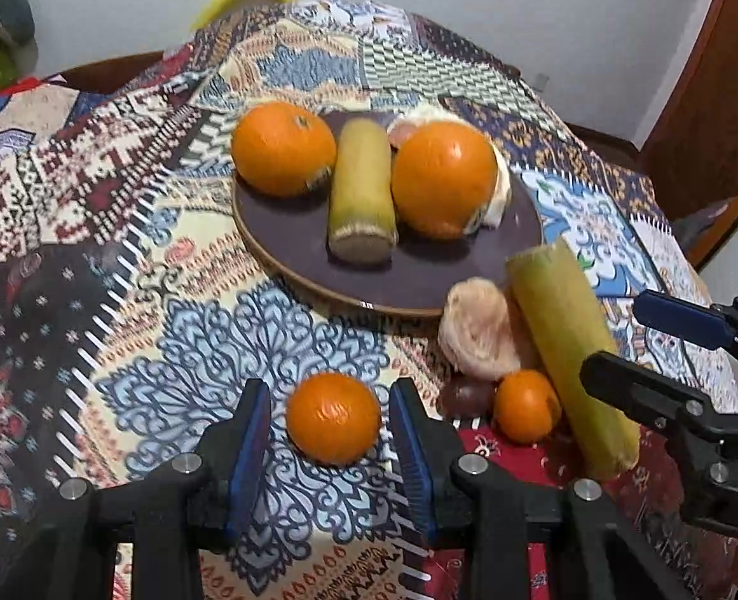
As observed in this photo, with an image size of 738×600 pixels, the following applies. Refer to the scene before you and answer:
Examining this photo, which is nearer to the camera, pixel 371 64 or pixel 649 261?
pixel 649 261

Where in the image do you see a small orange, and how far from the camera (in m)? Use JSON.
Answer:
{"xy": [333, 418], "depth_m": 0.129}

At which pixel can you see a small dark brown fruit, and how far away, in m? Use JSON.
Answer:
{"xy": [465, 396], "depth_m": 0.165}

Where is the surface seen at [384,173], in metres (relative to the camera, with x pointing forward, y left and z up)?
(0.209, -0.009, 0.070)

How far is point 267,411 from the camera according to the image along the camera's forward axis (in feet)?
0.36

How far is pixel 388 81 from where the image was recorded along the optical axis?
0.38 meters

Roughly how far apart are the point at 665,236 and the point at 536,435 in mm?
306

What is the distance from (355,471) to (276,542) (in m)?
0.04

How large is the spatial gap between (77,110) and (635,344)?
0.95 metres

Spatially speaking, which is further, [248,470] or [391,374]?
[391,374]

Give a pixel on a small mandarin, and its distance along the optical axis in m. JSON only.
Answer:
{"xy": [526, 406], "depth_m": 0.153}

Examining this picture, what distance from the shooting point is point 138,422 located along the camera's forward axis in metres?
0.13

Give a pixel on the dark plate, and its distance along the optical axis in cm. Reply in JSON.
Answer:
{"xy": [382, 288], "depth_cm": 19.3}

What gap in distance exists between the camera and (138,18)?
922 mm

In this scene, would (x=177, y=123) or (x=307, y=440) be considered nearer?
(x=307, y=440)

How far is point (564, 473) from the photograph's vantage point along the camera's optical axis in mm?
152

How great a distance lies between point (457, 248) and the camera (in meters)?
0.22

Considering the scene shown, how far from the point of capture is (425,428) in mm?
94

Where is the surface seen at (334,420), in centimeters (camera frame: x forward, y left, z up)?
(12.9, 1.1, -4.1)

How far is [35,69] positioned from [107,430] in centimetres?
168.9

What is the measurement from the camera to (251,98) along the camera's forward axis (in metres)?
0.32
